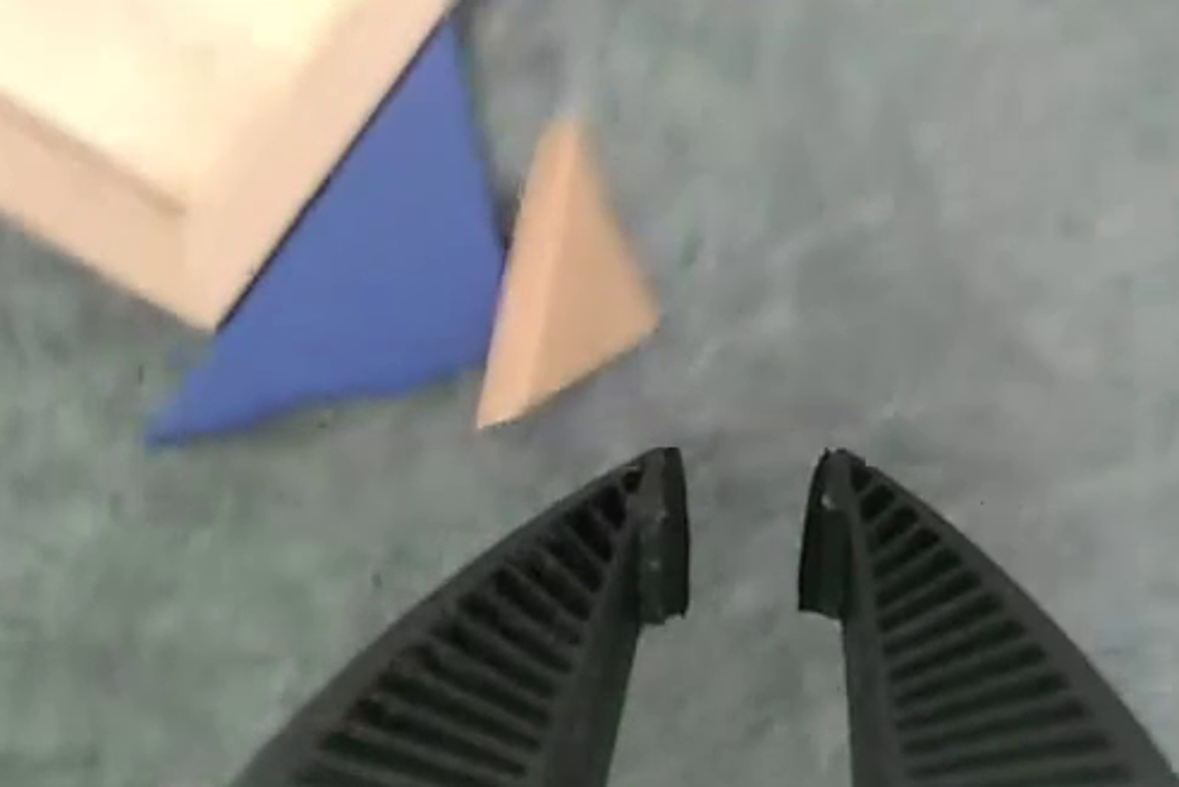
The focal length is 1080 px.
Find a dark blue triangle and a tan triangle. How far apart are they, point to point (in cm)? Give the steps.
Dark blue triangle: pixel (371, 278), depth ≈ 15.4 cm
Tan triangle: pixel (563, 278), depth ≈ 16.1 cm
Difference in the image plane ≈ 2.6 cm
Depth difference = 16.1 − 15.4 = 0.7 cm
Total distance = √(difference in the image plane² + depth difference²) = √(2.6² + 0.7²) = 2.7 cm
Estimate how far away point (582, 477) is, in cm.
17.0
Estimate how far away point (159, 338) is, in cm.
14.7
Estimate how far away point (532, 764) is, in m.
0.085
